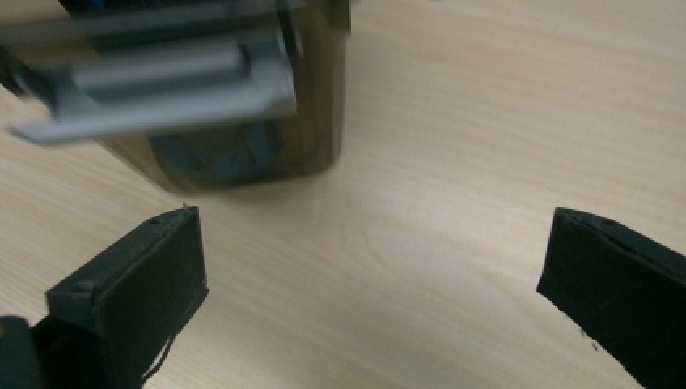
Query: Distance of the surface at (118,127) from the lens, in inches? Number only.
Result: 4.7
Query: Quick one: depth of the surface at (418,359), in inches? Number only.
Result: 6.7
Query: Estimate, in the real 3D scene, the distance from the surface at (683,183) to the surface at (436,292). (Unit: inches) Number only.
Result: 6.6
Query: Less than 1.3 inches from the camera: is that where the surface at (599,307) is?
Result: Nope
Query: What depth would a depth sensor at the camera report for the surface at (63,172), in inches? Number only.
Result: 9.4
